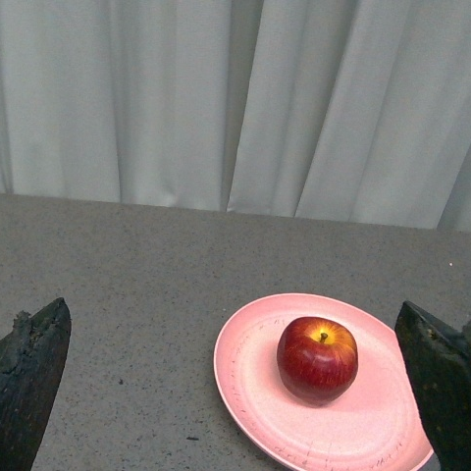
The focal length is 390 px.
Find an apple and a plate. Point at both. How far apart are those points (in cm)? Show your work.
Apple: pixel (317, 348), depth ~ 36.3 cm
Plate: pixel (367, 431), depth ~ 37.1 cm
Gap in the image plane ~ 9.6 cm
Depth gap = 37.1 - 36.3 = 0.8 cm
Distance = sqrt(gap in the image plane**2 + depth gap**2) = sqrt(9.6**2 + 0.8**2) = 9.6 cm
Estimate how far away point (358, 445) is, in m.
0.358
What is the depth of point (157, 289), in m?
0.534
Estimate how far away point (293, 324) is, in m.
0.395
